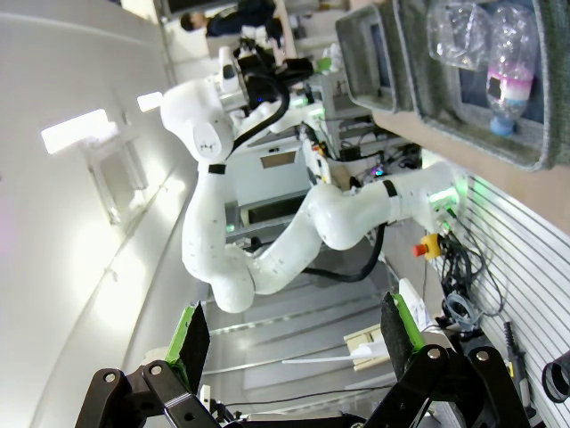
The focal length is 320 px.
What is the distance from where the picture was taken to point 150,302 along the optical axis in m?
2.691

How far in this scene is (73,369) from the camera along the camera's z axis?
1.523 meters

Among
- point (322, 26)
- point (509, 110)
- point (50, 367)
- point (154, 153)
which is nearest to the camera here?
point (509, 110)

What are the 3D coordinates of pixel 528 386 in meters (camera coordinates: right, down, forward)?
(0.579, 0.388, 0.537)

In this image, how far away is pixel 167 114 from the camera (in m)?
0.585

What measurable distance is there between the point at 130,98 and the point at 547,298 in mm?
3887

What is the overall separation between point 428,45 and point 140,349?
2641 mm

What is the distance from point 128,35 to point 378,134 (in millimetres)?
3413

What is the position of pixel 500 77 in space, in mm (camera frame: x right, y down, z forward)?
(244, -163, 282)

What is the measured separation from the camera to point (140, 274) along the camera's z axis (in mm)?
2629

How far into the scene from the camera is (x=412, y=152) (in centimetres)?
257.1

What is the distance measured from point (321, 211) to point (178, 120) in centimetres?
38.9

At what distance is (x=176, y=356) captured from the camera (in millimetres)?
117

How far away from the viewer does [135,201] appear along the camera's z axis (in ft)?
9.492

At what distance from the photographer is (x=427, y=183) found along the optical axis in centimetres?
79.8

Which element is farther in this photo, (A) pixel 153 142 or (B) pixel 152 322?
(A) pixel 153 142

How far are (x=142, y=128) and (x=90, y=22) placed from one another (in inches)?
55.81

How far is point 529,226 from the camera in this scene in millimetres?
518

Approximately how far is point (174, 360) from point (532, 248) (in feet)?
2.227

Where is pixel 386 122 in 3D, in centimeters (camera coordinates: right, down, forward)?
(27.9, -27.2, 83.0)

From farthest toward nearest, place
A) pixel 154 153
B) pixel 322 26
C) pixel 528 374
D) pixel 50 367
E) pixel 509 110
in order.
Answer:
1. pixel 322 26
2. pixel 154 153
3. pixel 50 367
4. pixel 528 374
5. pixel 509 110

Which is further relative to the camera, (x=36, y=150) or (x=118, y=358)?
(x=118, y=358)

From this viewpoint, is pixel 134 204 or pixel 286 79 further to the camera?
pixel 134 204
